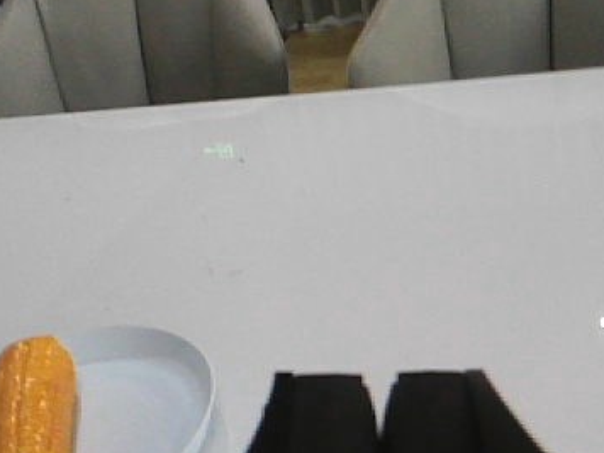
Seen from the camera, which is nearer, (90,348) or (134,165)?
(90,348)

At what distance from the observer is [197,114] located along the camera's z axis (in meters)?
0.956

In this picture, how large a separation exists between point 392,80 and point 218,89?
1.026 ft

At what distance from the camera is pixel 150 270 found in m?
0.647

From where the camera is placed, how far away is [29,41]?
126.3cm

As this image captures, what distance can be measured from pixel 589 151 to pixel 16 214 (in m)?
0.516

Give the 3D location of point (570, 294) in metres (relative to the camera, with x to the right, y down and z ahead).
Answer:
(0.169, 0.043, 0.515)

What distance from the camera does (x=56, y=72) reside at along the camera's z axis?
128.5cm

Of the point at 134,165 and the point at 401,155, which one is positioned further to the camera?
the point at 134,165

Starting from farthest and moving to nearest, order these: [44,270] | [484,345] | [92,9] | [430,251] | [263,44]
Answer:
[92,9] > [263,44] > [44,270] > [430,251] > [484,345]

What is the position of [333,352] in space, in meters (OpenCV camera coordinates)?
(0.019, 0.076, 0.510)

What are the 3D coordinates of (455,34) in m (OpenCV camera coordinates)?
(0.193, -0.241, 1.036)

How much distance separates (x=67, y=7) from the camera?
4.171 ft

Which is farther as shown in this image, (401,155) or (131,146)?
(131,146)

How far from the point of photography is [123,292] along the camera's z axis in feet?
2.052

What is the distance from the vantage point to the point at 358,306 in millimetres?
547

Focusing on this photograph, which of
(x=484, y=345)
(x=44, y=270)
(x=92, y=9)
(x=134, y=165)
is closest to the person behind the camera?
(x=484, y=345)

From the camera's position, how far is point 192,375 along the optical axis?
19.85 inches

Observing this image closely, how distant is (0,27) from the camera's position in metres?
1.253

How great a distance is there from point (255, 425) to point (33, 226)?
38.0 cm

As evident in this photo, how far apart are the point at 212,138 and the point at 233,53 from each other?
0.339 metres

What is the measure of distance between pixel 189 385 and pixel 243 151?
0.370m

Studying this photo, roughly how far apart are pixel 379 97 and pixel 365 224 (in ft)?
0.961
